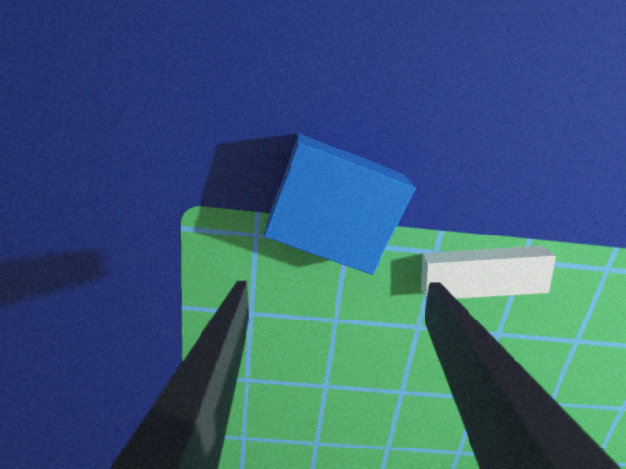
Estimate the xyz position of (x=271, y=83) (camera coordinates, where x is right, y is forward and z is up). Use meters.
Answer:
(-0.022, 0.212, 0.078)

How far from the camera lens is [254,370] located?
0.281 m

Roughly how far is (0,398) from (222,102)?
0.262 meters

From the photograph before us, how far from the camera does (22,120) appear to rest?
0.218 m

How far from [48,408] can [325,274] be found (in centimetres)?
22.3

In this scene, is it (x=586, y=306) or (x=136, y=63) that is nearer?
(x=136, y=63)

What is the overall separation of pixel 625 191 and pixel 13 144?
34.5 centimetres

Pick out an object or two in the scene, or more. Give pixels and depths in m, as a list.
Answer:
- box (337, 205): 0.206 m
- block (489, 271): 0.239 m

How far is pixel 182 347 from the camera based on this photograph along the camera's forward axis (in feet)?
0.896

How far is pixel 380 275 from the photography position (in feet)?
0.836

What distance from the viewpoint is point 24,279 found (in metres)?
0.253

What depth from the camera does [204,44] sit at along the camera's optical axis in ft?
0.673

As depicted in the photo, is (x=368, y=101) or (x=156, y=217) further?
(x=156, y=217)

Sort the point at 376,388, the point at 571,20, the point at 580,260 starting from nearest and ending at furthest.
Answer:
the point at 571,20, the point at 580,260, the point at 376,388

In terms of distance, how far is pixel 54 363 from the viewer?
10.92 inches

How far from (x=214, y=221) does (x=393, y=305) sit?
0.406 ft

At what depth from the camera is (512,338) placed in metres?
0.274

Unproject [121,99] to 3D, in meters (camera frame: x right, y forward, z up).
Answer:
(-0.100, 0.214, 0.071)
